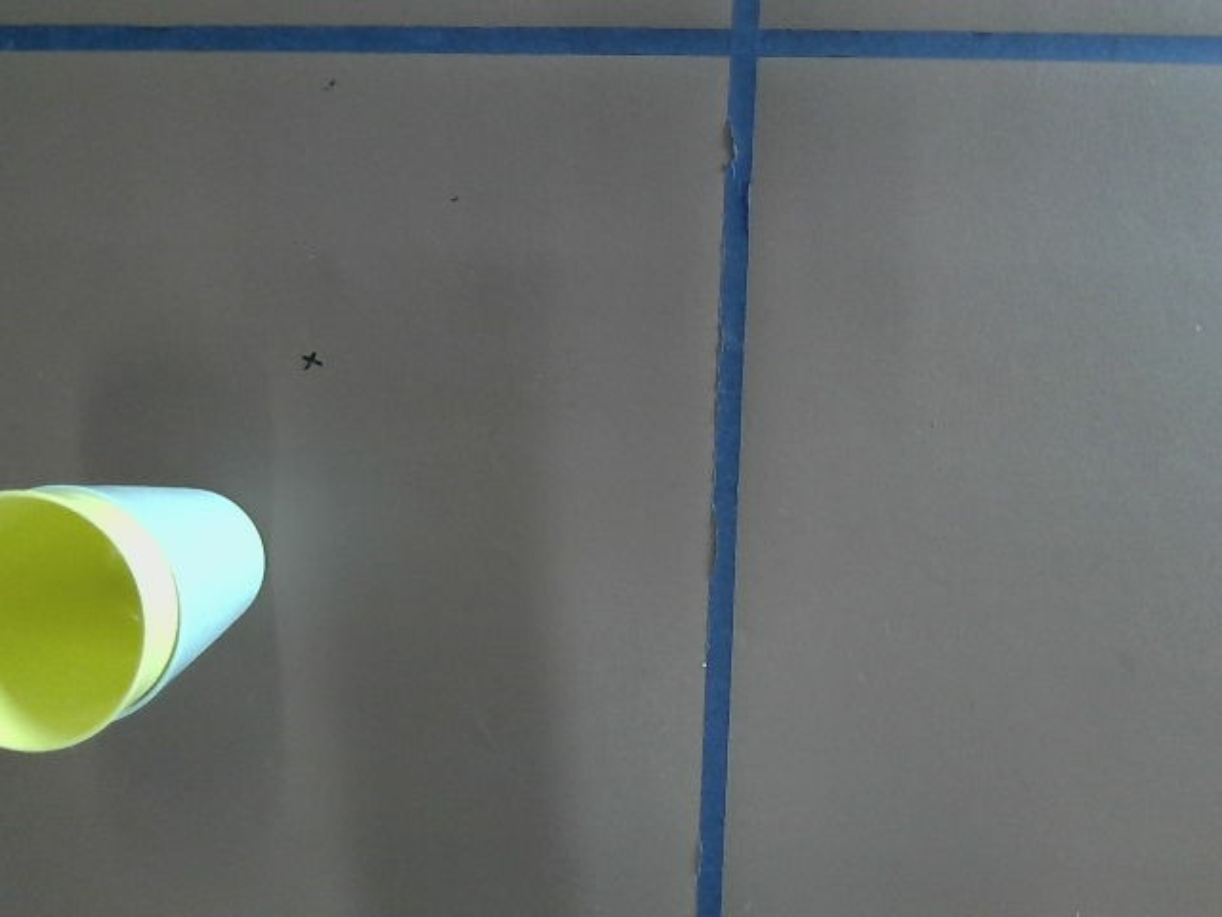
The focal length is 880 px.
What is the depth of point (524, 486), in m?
0.348
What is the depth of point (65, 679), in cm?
29.5
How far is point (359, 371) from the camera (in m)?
0.347
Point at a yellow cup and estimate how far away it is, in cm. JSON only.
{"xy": [86, 577], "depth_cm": 33.0}
